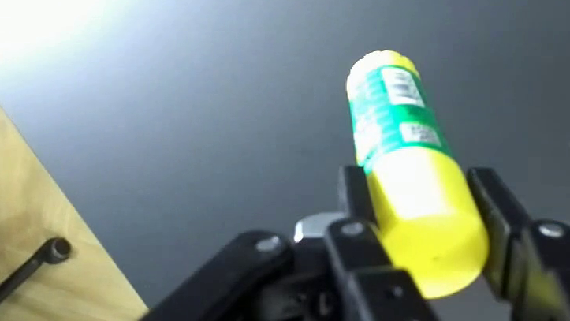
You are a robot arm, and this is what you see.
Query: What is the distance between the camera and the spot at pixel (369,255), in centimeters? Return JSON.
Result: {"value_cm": 11.7}
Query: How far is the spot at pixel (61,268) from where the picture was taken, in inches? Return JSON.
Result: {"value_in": 56.1}
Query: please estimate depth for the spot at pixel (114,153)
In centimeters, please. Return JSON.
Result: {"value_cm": 36.6}
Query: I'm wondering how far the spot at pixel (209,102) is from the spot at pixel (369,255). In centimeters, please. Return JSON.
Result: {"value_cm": 23.6}
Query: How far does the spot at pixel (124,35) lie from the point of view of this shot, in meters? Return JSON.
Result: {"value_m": 0.325}
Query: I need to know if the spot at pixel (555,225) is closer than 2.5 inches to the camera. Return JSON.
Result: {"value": false}
